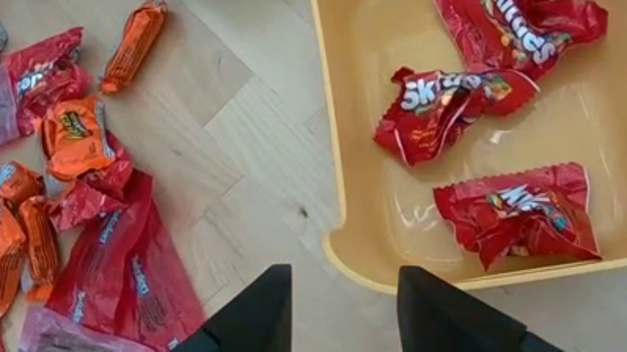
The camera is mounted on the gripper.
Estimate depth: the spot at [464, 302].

8.5 cm.

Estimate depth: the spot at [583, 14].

24.6 cm.

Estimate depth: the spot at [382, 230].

26.0 cm.

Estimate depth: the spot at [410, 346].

9.4 cm.

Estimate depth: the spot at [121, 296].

29.8 cm.

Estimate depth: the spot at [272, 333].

7.2 cm.

